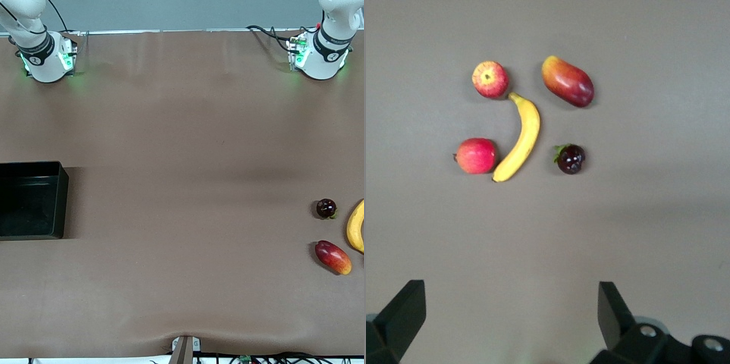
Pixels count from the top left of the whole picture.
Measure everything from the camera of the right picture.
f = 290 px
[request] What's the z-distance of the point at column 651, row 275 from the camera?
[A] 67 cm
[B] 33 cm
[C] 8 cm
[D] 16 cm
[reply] [A]
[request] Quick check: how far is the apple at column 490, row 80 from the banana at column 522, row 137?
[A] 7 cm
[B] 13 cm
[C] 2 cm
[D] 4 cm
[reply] [B]
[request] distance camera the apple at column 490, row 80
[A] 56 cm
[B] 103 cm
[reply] [A]
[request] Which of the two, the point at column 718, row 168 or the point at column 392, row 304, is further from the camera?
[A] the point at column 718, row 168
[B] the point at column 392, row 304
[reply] [A]
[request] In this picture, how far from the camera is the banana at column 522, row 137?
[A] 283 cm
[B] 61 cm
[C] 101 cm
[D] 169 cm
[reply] [B]
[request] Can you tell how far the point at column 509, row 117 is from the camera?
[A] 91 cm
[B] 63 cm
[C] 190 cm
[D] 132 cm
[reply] [B]
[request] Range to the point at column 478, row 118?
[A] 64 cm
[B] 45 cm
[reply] [A]
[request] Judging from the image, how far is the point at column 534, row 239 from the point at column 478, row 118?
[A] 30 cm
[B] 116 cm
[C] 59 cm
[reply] [A]
